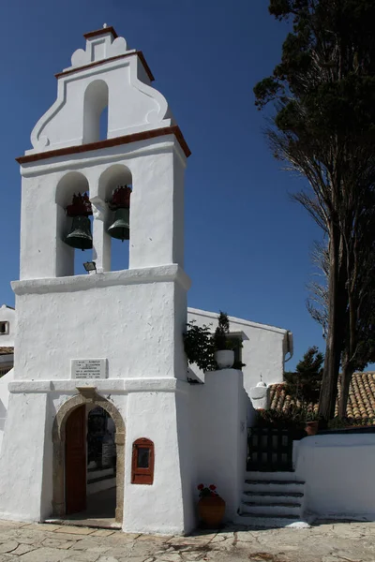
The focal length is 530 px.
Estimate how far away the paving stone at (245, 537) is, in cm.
771.1
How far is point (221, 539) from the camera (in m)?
7.719
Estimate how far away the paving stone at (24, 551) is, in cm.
707.4
